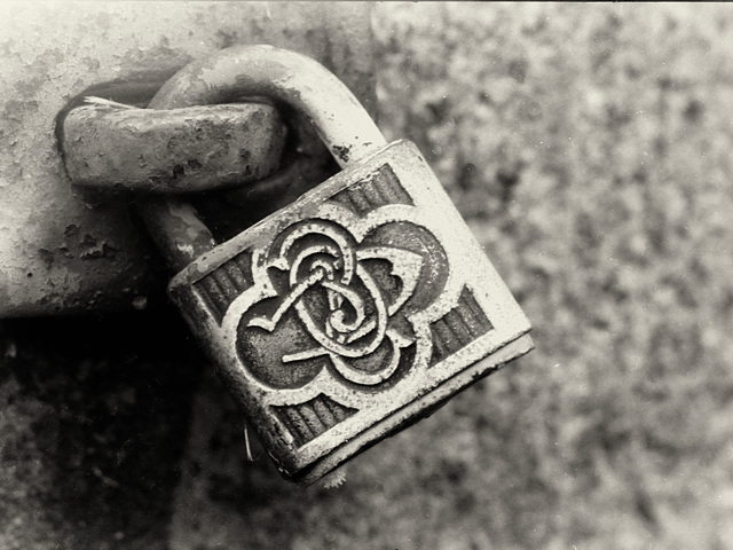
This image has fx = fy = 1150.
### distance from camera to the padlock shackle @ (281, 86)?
16.6 centimetres.

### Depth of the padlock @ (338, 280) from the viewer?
16.8 centimetres.

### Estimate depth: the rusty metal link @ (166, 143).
15.8 centimetres.

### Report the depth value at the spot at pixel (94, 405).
19.3 centimetres.

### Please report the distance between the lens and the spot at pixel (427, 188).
16.7 centimetres.

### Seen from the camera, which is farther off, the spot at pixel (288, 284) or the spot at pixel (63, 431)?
The spot at pixel (63, 431).

